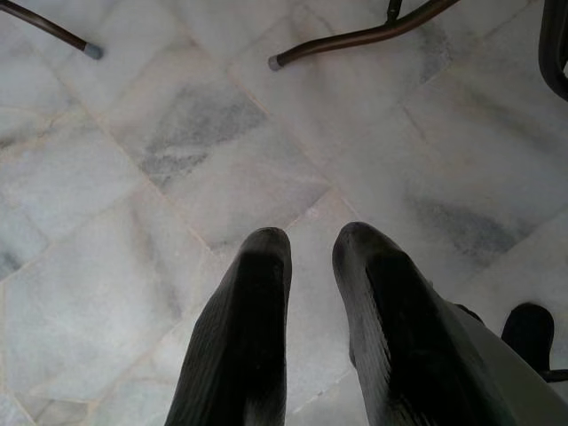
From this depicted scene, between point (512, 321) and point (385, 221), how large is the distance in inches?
10.35

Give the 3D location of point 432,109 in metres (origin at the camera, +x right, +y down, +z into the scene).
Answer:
(0.263, -0.184, 0.647)

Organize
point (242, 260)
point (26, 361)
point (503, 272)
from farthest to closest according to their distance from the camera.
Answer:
point (26, 361)
point (503, 272)
point (242, 260)

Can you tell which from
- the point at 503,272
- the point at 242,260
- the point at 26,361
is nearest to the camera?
the point at 242,260

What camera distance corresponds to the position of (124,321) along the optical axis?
0.656 m

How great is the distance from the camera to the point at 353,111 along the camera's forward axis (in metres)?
0.660

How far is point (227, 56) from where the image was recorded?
70.0 centimetres

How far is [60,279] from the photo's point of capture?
0.678 metres

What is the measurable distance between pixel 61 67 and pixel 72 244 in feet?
1.218

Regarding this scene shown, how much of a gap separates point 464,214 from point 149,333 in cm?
59.8

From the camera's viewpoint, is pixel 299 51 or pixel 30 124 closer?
pixel 299 51

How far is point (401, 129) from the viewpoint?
0.648 metres

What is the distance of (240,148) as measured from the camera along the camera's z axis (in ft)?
2.202

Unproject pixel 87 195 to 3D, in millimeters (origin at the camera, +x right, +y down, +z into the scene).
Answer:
(-386, -30, 690)

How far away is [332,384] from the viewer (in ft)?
1.995

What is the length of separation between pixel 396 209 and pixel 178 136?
16.77 inches

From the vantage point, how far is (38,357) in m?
0.667

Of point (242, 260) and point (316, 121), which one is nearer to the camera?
point (242, 260)

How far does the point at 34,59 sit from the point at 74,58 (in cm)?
9.1

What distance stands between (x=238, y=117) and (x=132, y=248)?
1.037 ft

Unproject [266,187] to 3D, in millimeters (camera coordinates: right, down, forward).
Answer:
(-38, -43, 657)

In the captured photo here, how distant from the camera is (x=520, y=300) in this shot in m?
0.597
